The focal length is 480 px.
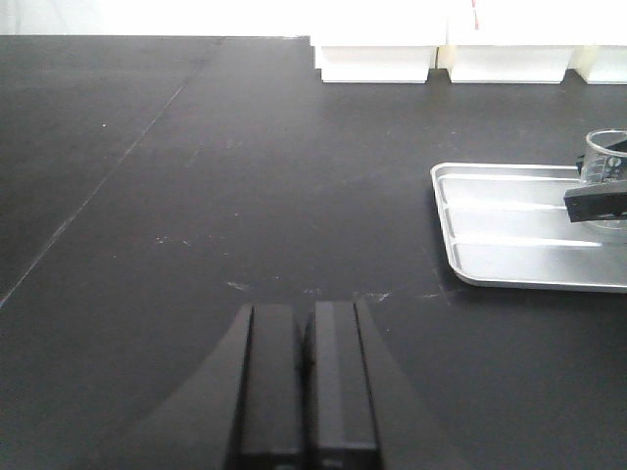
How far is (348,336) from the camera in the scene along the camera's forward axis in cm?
9.7

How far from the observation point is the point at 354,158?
0.46 metres

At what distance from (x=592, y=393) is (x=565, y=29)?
43.7 centimetres

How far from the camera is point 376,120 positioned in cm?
53.3

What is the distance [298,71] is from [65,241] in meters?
0.41

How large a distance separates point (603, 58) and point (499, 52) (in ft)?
0.38

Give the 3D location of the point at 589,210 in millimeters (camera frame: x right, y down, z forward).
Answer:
(187, -2, 318)

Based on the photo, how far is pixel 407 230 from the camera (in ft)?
1.21

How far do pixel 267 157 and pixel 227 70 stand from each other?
10.70 inches

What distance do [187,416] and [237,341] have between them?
0.02 m

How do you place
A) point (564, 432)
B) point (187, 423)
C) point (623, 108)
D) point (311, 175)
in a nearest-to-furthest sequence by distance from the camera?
point (187, 423), point (564, 432), point (311, 175), point (623, 108)

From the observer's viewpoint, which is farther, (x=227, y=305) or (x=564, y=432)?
(x=227, y=305)

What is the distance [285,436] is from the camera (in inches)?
2.93

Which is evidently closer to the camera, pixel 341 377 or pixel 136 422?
pixel 341 377

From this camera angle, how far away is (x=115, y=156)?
48.6 cm

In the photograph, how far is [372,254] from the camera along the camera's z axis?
0.35m

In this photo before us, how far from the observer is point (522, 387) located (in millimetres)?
257

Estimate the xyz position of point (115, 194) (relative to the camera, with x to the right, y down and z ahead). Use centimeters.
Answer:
(-16.6, -1.7, 42.5)

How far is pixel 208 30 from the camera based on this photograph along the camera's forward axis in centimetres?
84.2

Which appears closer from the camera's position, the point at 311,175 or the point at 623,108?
the point at 311,175

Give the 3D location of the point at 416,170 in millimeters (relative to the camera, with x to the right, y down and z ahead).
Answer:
(104, -39, 440)

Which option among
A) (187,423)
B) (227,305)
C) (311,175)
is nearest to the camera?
(187,423)

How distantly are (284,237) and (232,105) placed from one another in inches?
10.73
